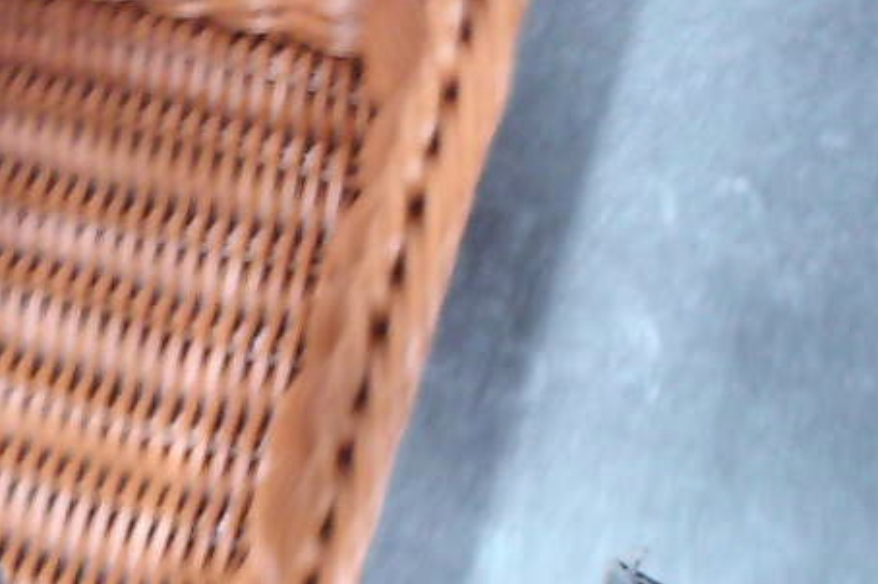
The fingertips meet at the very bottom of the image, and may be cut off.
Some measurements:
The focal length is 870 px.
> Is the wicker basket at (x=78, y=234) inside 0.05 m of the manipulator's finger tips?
No
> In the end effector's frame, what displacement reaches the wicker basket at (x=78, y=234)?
0.057 m left / 0.037 m up / 0.090 m forward
